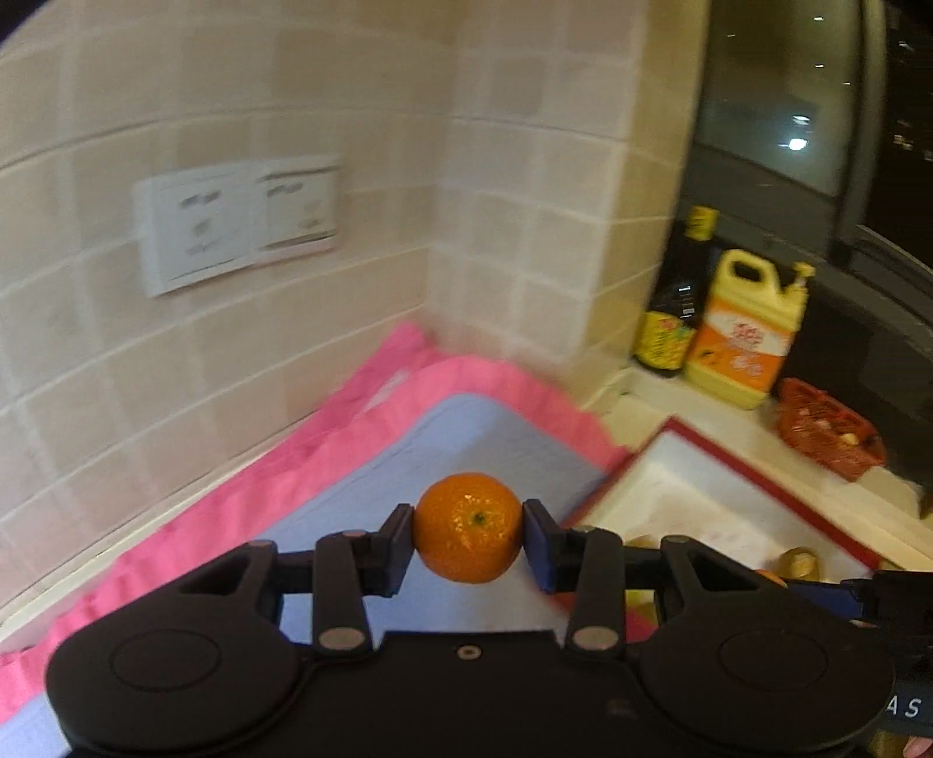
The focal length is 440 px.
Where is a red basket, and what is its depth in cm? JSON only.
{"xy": [828, 432], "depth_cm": 45.7}
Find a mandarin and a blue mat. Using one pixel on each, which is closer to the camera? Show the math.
Mandarin: pixel (468, 528), depth ≈ 13.1 cm
Blue mat: pixel (467, 432), depth ≈ 45.6 cm
Comparison: 13.1 < 45.6
Closer: mandarin
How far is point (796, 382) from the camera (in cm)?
55.6
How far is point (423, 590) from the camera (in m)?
0.320
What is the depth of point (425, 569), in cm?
33.7
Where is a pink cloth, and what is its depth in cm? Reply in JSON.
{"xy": [292, 467], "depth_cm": 38.1}
